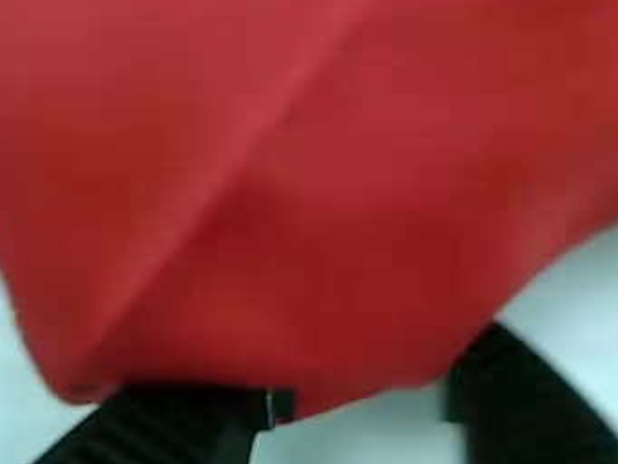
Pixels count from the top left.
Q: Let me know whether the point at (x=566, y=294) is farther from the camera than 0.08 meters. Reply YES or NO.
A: YES
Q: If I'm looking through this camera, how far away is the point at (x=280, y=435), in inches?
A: 5.5
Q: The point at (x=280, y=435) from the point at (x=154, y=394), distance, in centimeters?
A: 3.7
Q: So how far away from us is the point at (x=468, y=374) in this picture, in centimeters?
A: 11.0
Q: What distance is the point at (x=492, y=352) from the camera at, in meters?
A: 0.113
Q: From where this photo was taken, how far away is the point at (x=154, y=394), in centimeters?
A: 10.8
